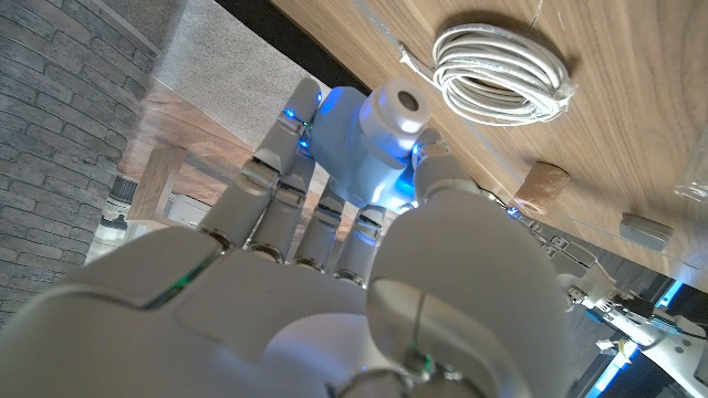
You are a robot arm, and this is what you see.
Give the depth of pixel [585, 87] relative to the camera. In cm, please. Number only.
25
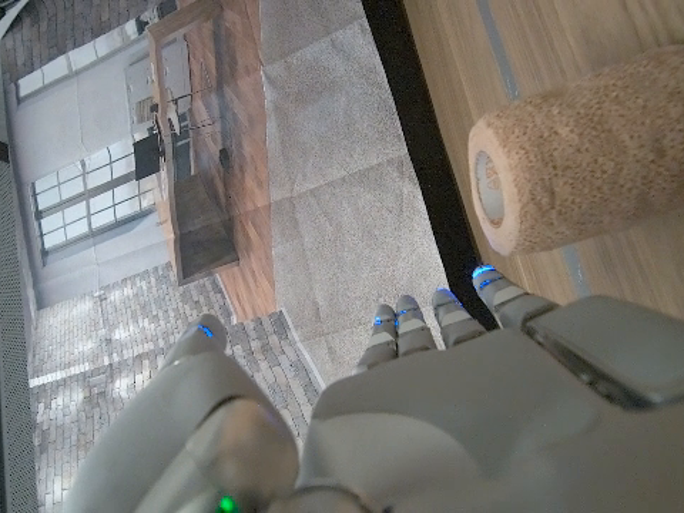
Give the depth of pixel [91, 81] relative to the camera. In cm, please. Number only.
66
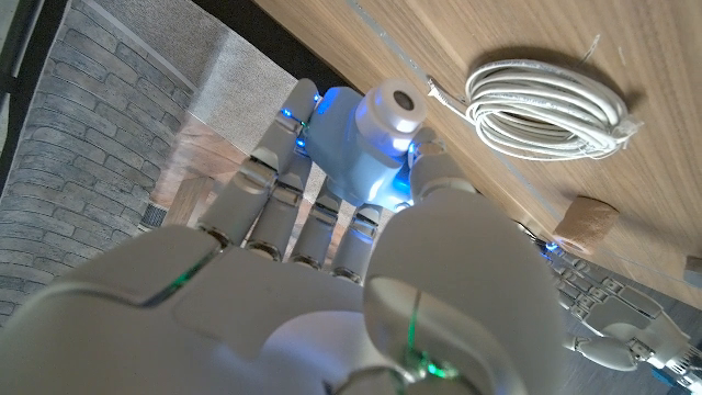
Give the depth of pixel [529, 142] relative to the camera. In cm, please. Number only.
31
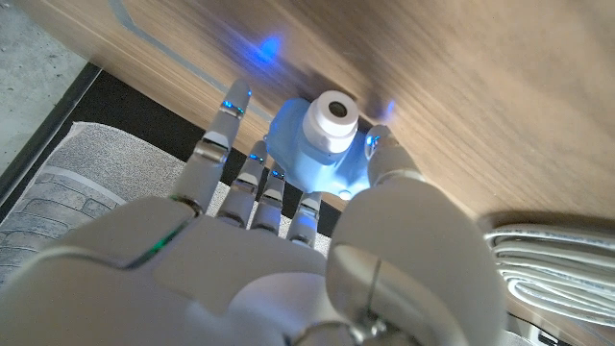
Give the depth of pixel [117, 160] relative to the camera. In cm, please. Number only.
35
